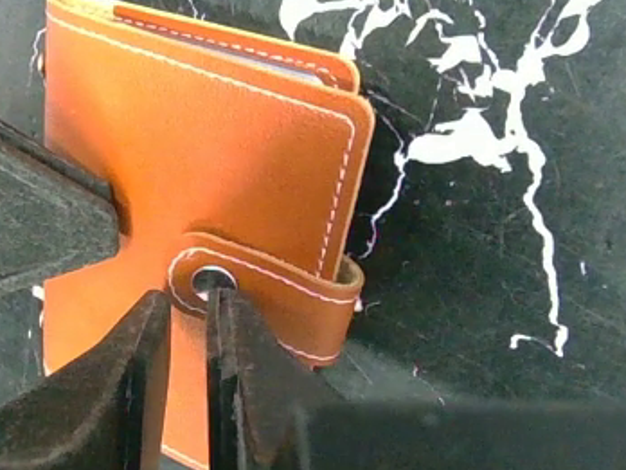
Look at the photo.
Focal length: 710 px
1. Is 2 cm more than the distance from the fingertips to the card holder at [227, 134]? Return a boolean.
False
